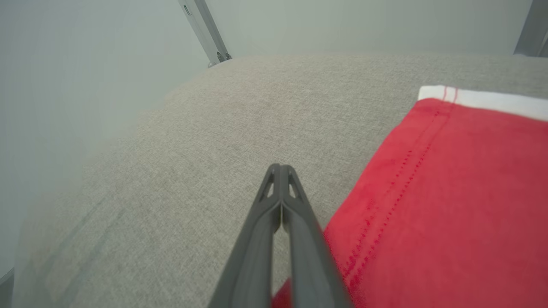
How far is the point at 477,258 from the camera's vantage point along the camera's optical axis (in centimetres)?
8.0

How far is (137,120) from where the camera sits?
14.24 inches

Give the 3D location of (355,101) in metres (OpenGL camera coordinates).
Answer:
(0.072, 0.047, -0.186)

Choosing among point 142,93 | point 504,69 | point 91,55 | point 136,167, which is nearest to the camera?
point 504,69

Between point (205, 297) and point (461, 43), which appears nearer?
point (205, 297)

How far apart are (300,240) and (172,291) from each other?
0.334 feet

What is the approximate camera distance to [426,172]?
0.361 ft

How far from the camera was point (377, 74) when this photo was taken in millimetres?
215

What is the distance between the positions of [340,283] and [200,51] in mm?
987

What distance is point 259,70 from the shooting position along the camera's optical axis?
32.7cm

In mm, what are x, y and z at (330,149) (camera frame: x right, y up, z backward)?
(41, 3, -153)

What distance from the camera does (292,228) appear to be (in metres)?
0.072

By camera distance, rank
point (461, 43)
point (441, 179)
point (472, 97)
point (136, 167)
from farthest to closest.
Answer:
point (461, 43)
point (136, 167)
point (472, 97)
point (441, 179)

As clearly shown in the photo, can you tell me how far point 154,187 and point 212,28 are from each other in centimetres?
91.7

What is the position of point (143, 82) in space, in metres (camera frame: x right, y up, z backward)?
(-0.468, 0.260, -0.758)

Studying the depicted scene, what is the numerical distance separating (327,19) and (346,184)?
0.599 metres

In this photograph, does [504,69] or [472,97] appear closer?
[472,97]

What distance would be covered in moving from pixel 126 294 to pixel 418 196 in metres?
0.182

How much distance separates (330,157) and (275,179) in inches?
2.66

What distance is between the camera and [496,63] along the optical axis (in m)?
0.178

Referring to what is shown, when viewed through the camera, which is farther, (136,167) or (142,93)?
(142,93)

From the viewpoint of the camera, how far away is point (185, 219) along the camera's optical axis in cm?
15.5

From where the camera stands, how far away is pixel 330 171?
0.140 metres
